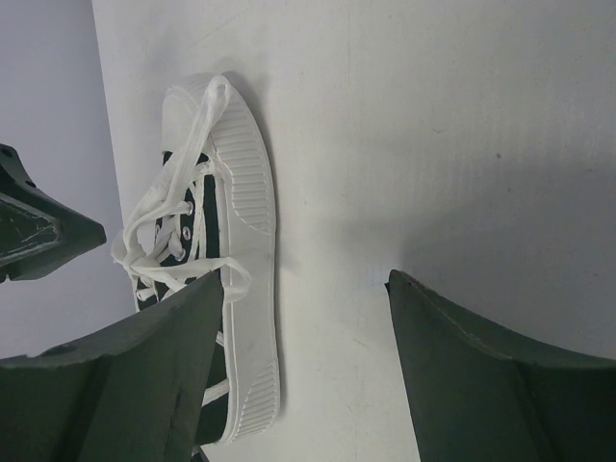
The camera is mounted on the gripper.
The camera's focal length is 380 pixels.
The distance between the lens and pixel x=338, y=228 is 18.1 cm.
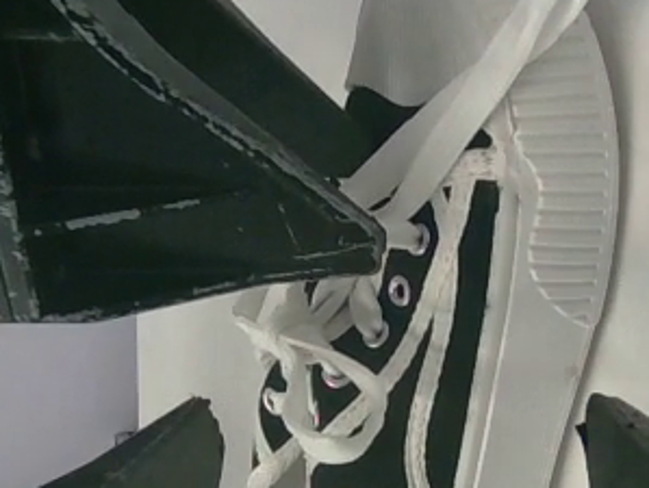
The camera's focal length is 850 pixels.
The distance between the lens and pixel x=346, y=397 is 22.8 cm.
